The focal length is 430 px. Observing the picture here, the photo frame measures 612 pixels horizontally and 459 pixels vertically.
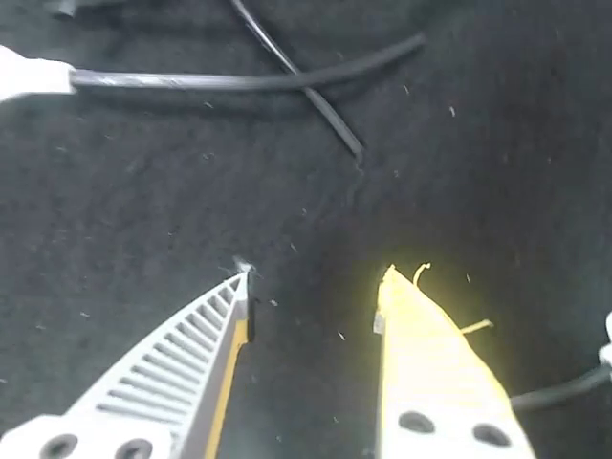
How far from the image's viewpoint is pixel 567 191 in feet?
0.553

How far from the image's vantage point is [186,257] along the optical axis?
0.529 ft

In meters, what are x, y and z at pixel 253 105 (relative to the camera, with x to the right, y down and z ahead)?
(-0.015, -0.045, 0.166)

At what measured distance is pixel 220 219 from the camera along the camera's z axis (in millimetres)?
163

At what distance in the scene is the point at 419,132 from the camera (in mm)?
168

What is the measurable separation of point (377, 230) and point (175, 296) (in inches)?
3.11

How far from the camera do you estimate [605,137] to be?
170 mm

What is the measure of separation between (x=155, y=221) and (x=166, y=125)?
1.43 inches

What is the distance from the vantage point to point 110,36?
0.166 metres

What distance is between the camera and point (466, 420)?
7.5 centimetres

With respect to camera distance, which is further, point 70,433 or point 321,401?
point 321,401

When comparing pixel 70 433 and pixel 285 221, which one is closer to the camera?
pixel 70 433

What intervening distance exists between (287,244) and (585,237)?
0.114 m

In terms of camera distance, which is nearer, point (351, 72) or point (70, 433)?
point (70, 433)

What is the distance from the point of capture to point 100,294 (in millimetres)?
160

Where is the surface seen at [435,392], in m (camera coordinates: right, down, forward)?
(0.027, 0.032, 0.082)

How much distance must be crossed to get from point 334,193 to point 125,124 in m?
0.082

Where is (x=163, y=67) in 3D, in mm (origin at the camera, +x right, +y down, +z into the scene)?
(-50, -59, 166)

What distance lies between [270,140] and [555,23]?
0.403 ft

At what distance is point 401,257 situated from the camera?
0.540 feet
